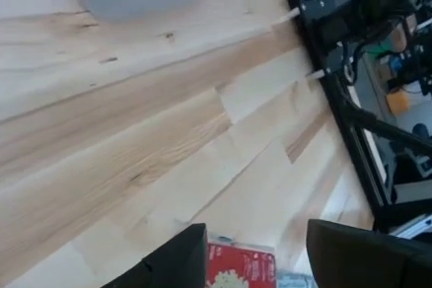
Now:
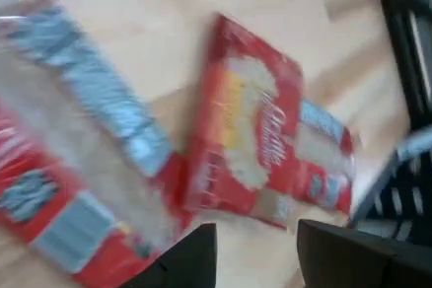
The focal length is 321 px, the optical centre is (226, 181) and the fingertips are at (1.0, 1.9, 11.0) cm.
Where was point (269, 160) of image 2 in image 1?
out of view
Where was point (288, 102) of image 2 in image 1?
out of view
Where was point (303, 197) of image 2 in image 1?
out of view
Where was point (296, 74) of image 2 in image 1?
[268, 264]
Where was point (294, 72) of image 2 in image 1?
[266, 263]
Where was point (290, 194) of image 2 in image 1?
out of view
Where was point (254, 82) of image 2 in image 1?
out of view
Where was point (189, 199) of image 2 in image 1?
out of view
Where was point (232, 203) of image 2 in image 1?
out of view
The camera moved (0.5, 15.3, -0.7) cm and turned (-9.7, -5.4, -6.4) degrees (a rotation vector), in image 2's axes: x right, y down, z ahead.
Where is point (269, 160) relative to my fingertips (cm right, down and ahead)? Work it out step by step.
In image 1: out of view, so can't triangulate
Depth by eye ≈ 28.2 cm
Right of the camera = (x - centre x) × depth / focal length = (269 - 226) × 28.2 / 321 = 3.8 cm
Down from the camera = (y - centre y) × depth / focal length = (160 - 181) × 28.2 / 321 = -1.8 cm
Offset = (right, down, depth) - fingertips = (3.8, -1.8, 28.2) - (1.0, 1.9, 11.0) = (2.8, -3.7, 17.2) cm
Between the fingers? no
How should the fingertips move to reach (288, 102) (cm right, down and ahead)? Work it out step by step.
In image 1: out of view, so can't triangulate
Depth by eye ≈ 31.3 cm
Right of the camera = (x - centre x) × depth / focal length = (288 - 226) × 31.3 / 321 = 6.0 cm
Down from the camera = (y - centre y) × depth / focal length = (102 - 181) × 31.3 / 321 = -7.7 cm
Offset = (right, down, depth) - fingertips = (6.0, -7.7, 31.3) - (1.0, 1.9, 11.0) = (5.0, -9.6, 20.3) cm
Between the fingers? no
